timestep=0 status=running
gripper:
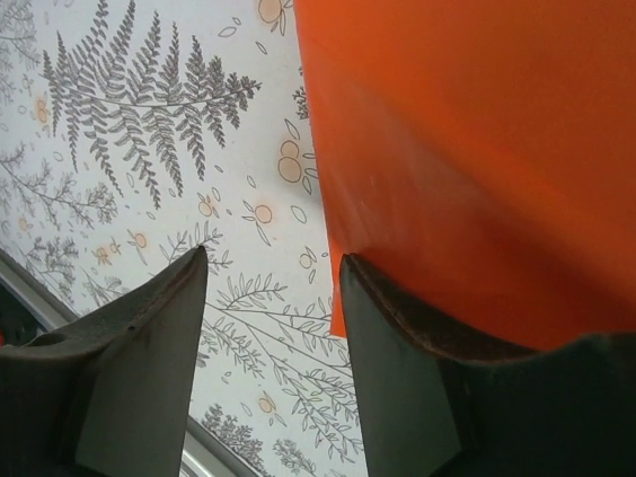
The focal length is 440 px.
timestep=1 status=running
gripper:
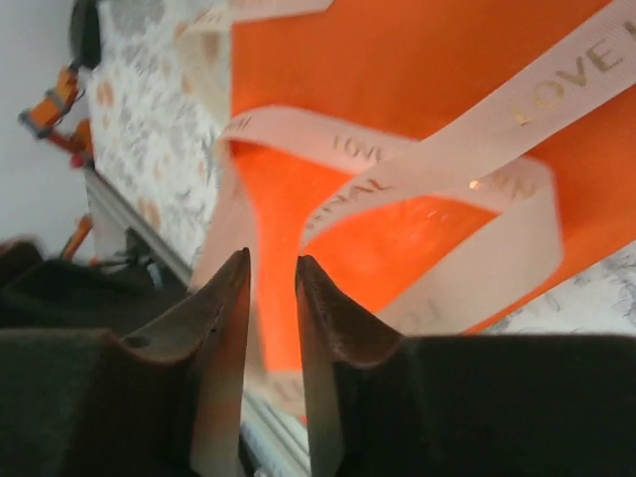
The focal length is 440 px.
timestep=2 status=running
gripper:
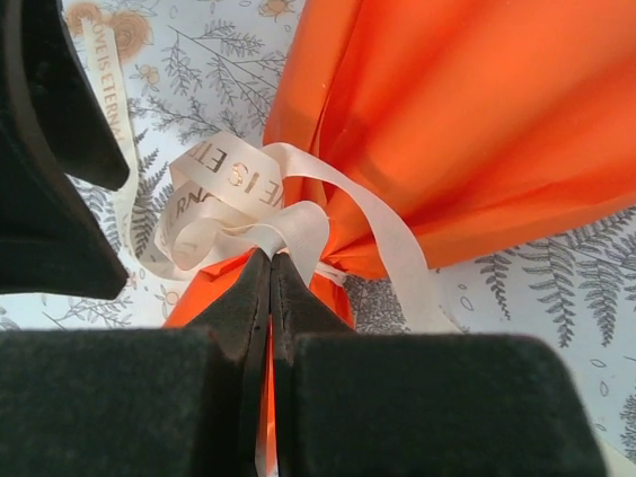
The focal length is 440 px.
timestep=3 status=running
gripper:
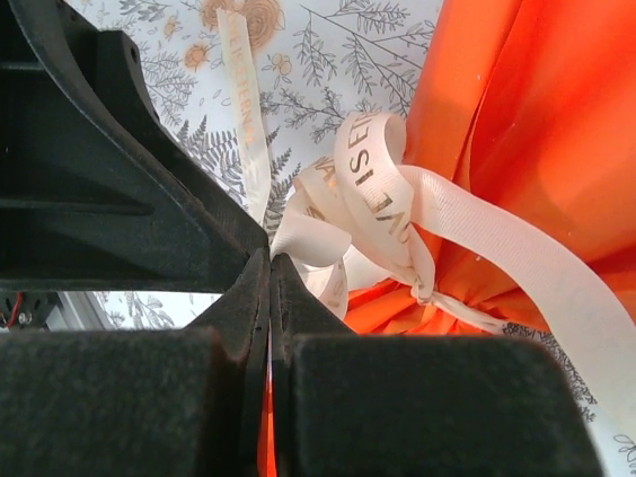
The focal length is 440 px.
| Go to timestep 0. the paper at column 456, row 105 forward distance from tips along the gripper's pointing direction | 0.02 metres. |
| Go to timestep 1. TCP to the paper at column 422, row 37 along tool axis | 0.08 metres. |
